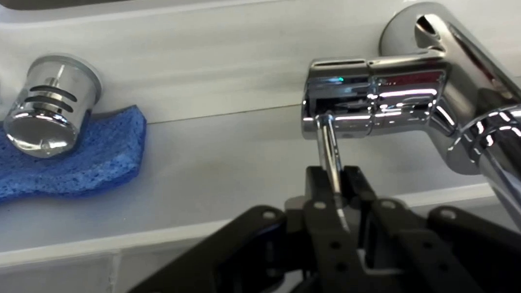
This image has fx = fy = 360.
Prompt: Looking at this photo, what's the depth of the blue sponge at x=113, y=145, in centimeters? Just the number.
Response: 23.8

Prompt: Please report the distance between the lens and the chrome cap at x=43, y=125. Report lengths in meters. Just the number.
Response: 0.208

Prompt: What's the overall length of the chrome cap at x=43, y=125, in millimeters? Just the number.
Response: 68

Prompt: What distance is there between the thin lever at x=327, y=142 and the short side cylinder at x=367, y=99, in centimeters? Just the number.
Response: 3.6

